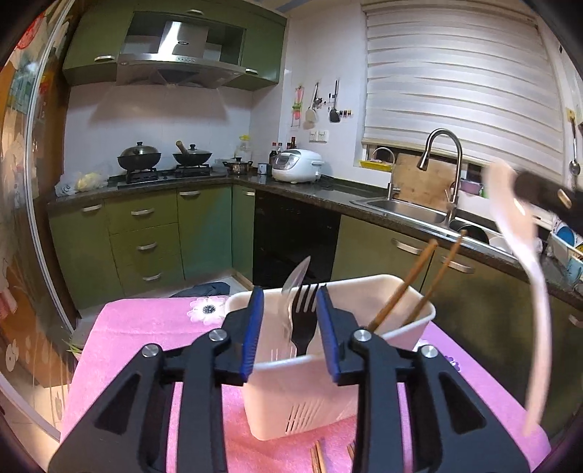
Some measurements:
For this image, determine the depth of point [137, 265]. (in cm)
~118 cm
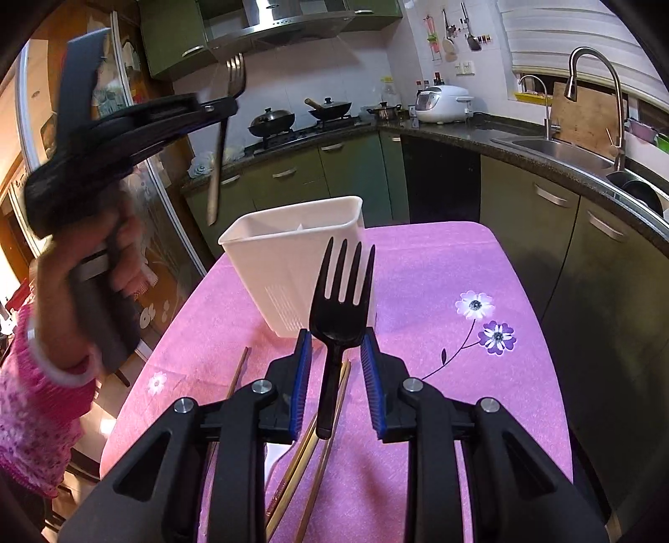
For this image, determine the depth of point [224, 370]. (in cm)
~31 cm
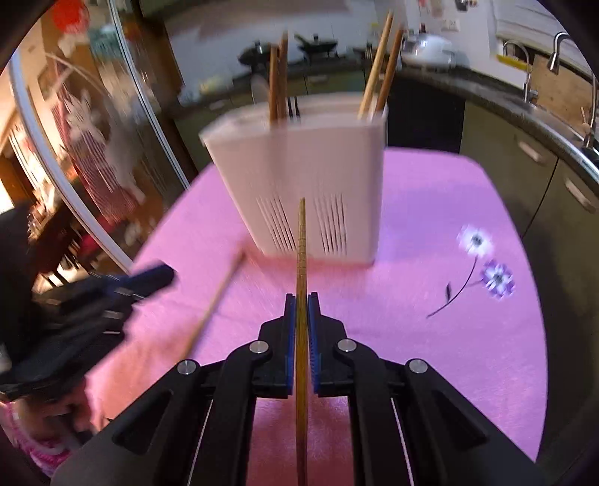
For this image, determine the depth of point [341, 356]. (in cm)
~7 cm
